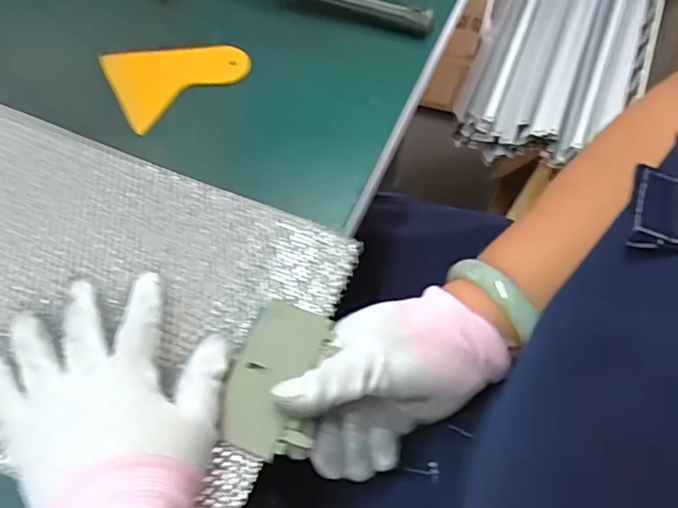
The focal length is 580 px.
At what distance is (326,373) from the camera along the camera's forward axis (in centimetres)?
30.7

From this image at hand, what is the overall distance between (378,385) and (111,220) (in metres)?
0.208

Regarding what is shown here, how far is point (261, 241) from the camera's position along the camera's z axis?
37.1 centimetres

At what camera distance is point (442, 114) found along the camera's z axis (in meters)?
1.320

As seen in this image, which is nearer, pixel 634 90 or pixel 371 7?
pixel 371 7

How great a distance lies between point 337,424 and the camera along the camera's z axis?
0.341 m

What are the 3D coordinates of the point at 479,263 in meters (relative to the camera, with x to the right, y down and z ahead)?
(0.080, 0.005, 0.327)

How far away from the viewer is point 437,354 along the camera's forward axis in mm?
305

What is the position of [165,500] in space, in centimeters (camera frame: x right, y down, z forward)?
(-7.7, 10.9, 25.5)

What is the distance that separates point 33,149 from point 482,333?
324 millimetres

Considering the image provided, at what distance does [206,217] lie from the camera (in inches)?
14.91

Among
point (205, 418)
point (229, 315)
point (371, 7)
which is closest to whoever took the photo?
point (205, 418)

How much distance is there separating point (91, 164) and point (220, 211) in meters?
0.098

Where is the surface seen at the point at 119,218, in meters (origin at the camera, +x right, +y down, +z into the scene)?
(-0.145, -0.023, 0.381)

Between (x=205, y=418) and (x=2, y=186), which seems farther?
(x=2, y=186)

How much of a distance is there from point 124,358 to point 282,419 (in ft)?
0.298

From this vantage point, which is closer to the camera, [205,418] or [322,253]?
[205,418]

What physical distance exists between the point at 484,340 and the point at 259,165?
267mm

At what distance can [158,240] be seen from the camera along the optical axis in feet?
1.226

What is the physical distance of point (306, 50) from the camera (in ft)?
1.536

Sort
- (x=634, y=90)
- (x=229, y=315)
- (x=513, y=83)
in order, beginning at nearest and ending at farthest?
1. (x=229, y=315)
2. (x=634, y=90)
3. (x=513, y=83)

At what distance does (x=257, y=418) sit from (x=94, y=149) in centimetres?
22.1

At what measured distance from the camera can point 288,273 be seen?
362 millimetres
